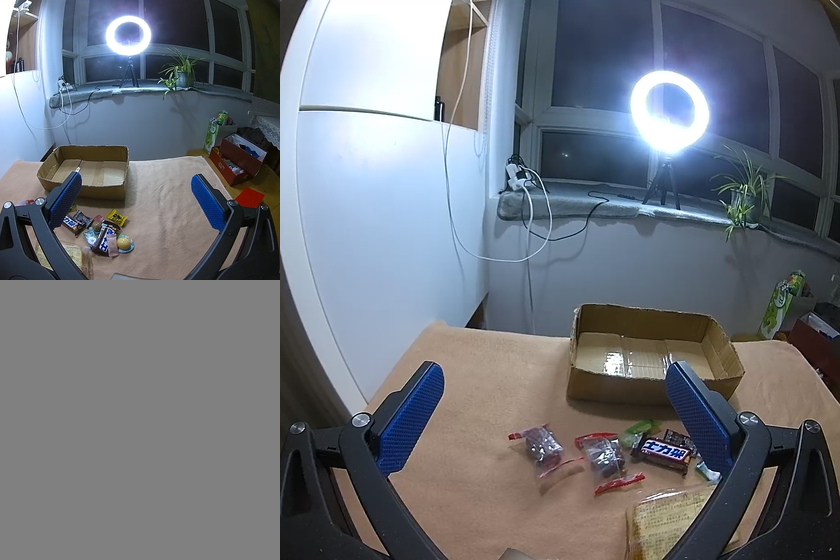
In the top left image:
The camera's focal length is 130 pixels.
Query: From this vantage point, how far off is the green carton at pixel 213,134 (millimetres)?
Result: I'd say 810 mm.
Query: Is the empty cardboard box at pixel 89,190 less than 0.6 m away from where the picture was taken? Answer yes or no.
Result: yes
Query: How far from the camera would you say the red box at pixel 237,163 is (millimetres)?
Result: It's roughly 622 mm from the lens.
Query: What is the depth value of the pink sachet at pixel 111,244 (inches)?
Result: It's about 7.5 in away.
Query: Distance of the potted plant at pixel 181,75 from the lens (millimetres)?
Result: 676 mm or so.
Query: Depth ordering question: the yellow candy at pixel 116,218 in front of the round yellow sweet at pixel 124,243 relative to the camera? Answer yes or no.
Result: no
